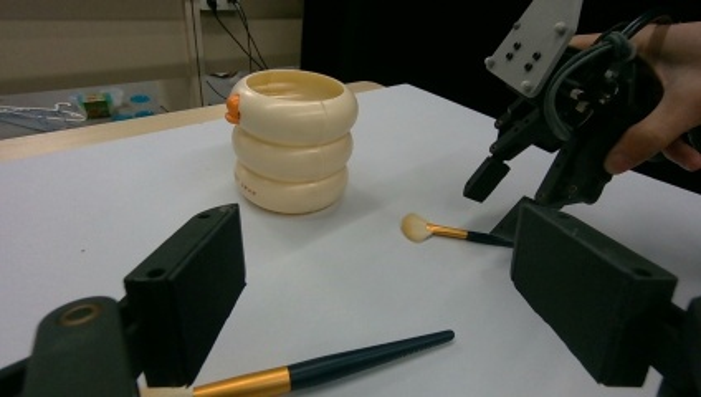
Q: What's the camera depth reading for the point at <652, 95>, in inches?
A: ~8.2 inches.
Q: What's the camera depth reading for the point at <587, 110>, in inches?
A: ~8.7 inches.
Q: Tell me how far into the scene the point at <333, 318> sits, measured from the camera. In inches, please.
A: ~8.9 inches.
